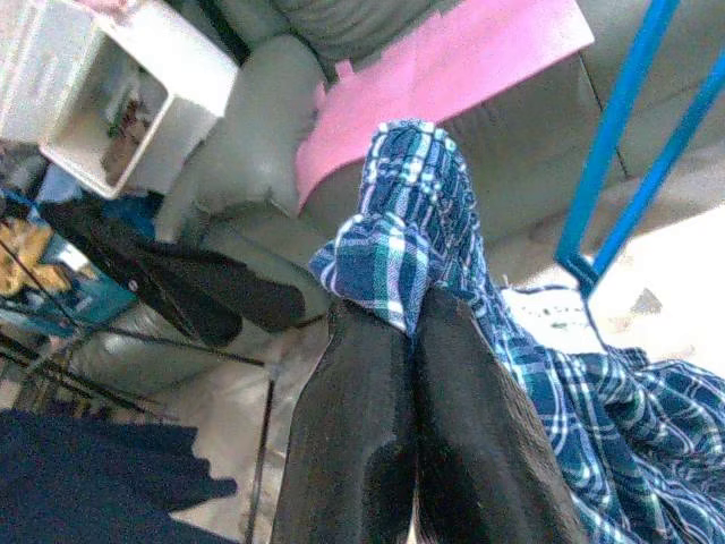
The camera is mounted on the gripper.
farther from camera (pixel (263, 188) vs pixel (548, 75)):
Pixel (263, 188)
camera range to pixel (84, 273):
112 cm
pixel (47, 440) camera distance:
65 cm
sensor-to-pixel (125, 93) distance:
112 cm
